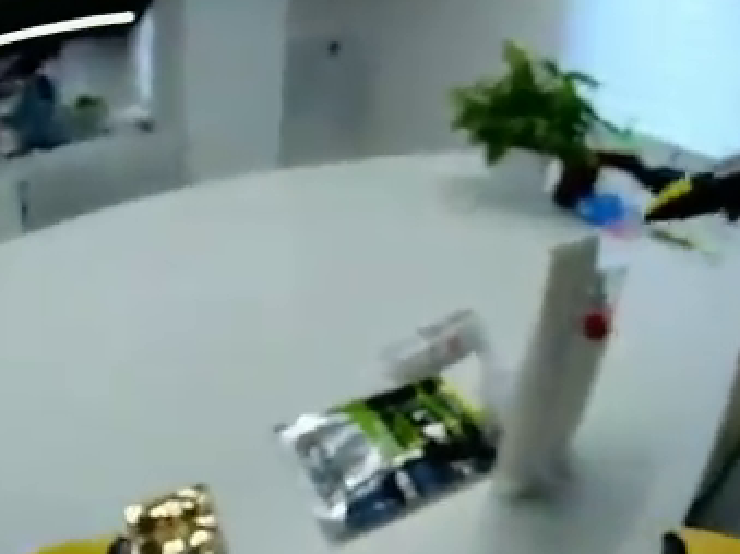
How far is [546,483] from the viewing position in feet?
0.977

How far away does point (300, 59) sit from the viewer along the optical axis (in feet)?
10.714

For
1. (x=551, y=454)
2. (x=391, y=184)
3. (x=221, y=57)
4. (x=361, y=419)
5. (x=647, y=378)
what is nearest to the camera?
(x=551, y=454)

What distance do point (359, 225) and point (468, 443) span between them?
0.531 m

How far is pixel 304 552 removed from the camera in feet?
0.799

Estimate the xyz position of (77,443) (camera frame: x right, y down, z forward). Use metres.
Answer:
(-0.245, 0.128, 0.309)

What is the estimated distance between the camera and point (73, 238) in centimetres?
77.1

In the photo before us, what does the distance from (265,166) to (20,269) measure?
2.387 meters

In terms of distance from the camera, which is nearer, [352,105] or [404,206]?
[404,206]

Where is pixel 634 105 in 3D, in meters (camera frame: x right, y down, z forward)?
(1.246, -0.871, 1.867)

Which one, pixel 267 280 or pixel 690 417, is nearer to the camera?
pixel 690 417

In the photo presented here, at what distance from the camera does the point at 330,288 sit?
576mm

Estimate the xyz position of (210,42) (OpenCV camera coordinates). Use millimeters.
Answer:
(-907, -1375, 2314)

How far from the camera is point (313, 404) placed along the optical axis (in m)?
0.376

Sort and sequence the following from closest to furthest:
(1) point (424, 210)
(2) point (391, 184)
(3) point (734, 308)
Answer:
(3) point (734, 308), (1) point (424, 210), (2) point (391, 184)

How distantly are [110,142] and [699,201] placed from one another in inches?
49.73

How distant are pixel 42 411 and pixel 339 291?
36.9 cm

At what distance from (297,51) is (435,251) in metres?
3.151

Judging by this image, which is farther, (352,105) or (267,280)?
(352,105)

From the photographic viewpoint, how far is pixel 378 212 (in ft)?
2.905

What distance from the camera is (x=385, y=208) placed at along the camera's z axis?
92.3cm

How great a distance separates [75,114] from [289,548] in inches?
153.18

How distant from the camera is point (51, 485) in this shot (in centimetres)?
26.6
